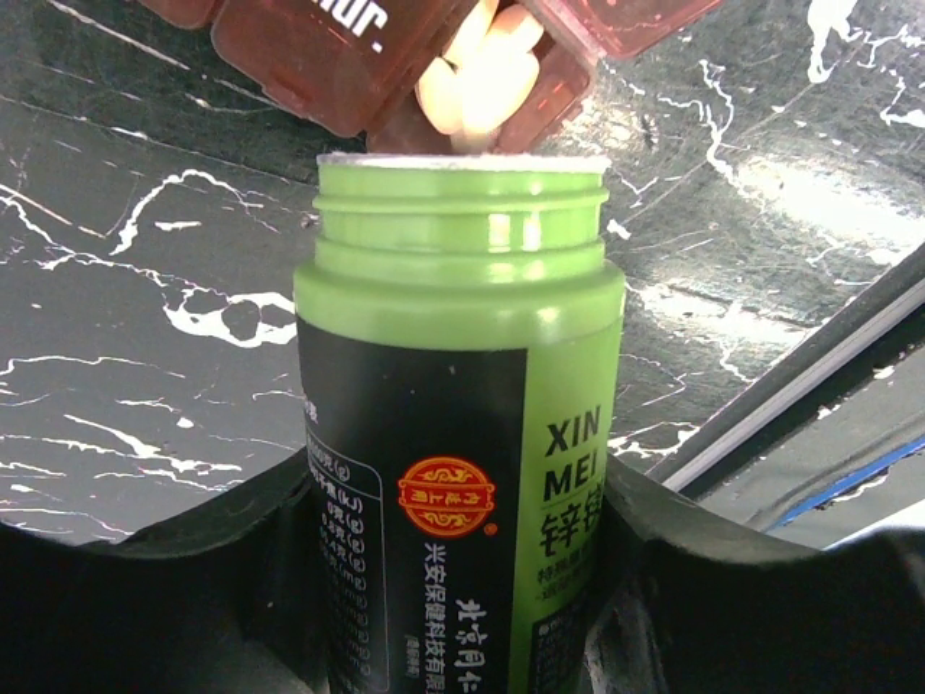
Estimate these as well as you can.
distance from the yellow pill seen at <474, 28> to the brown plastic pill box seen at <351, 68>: 1 inch.
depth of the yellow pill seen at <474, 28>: 4 inches.
